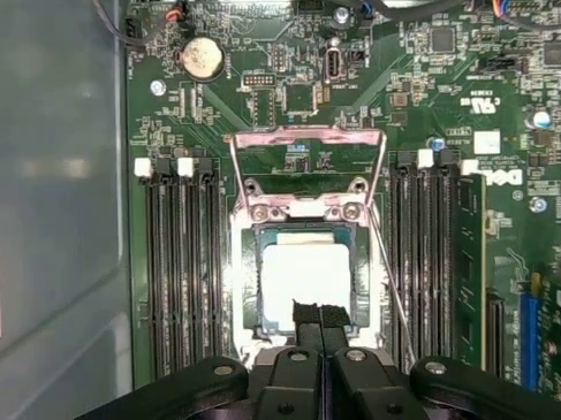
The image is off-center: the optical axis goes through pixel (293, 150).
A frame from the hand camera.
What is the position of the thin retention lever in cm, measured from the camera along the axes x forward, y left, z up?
(23.5, -5.0, -6.5)
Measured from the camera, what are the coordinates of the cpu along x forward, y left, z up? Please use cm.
(22.9, -0.4, -6.6)
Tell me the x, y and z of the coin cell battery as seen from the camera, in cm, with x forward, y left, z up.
(22.9, 4.6, 4.6)
